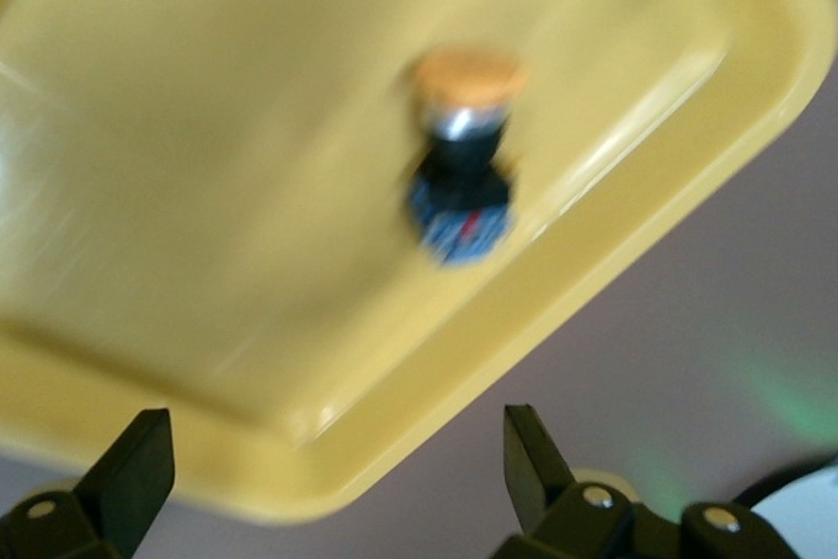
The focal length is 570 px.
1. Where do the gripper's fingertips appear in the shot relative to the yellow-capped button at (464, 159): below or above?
Below.
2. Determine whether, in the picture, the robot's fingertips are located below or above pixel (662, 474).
Above.
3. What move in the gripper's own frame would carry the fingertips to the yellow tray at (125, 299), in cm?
Left by 9.0 centimetres, up by 1.7 centimetres, forward by 6.6 centimetres.
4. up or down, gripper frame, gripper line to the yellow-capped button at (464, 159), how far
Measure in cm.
Up by 7.4 centimetres.
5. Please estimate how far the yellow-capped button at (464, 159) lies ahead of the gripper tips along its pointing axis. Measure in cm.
4.3 centimetres.
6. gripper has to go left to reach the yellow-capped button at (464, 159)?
Nope.
